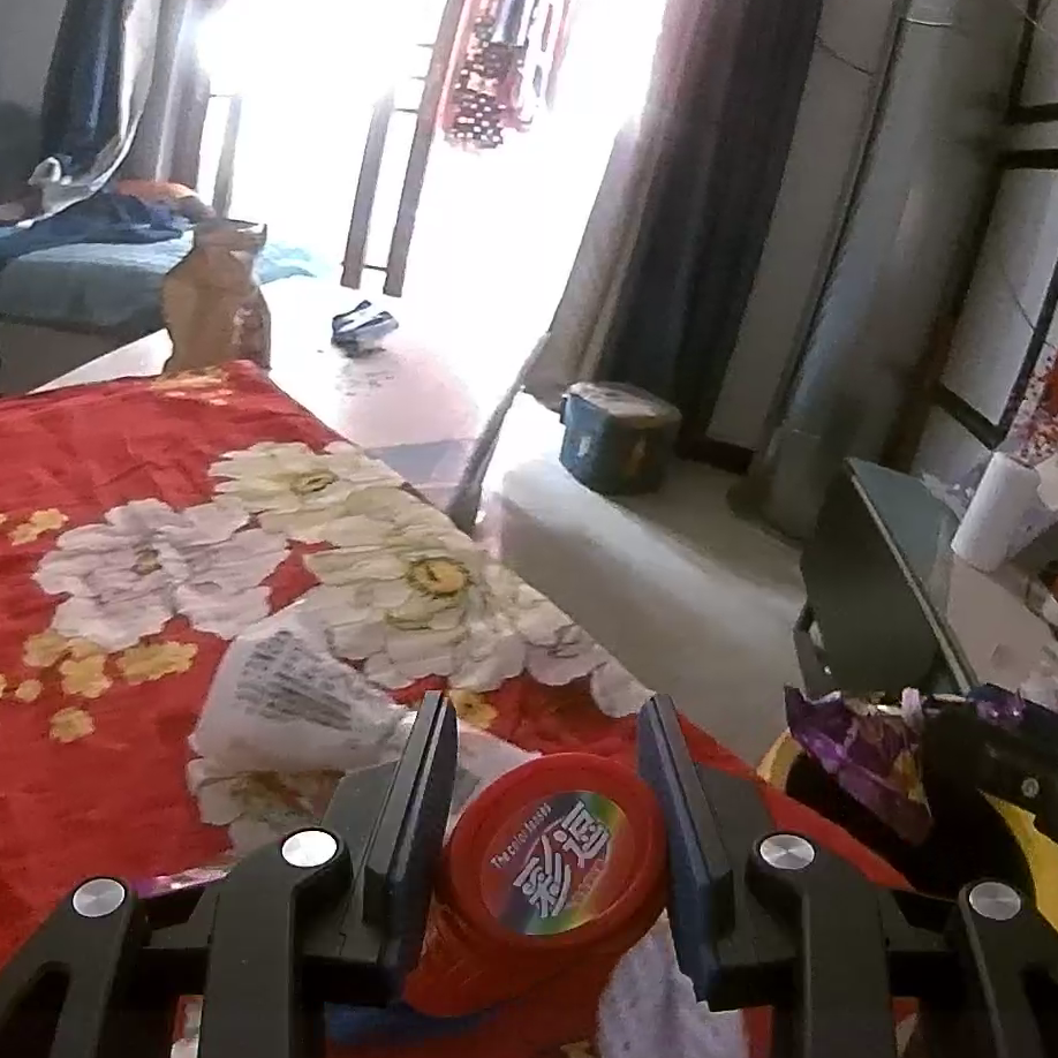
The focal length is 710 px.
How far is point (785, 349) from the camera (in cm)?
208.7
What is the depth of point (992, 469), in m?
1.024
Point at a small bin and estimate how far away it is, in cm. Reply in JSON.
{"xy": [620, 431], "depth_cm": 190.5}
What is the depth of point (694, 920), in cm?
7.1
